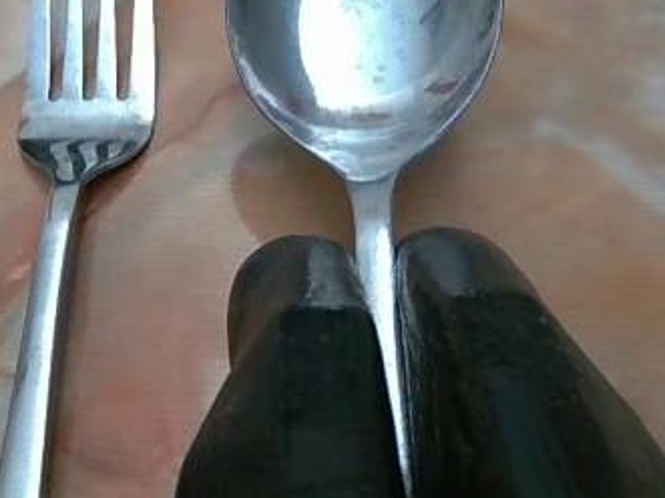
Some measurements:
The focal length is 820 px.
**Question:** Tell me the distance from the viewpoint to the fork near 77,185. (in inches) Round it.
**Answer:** 5

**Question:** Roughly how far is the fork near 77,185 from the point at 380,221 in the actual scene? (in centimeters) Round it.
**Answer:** 5

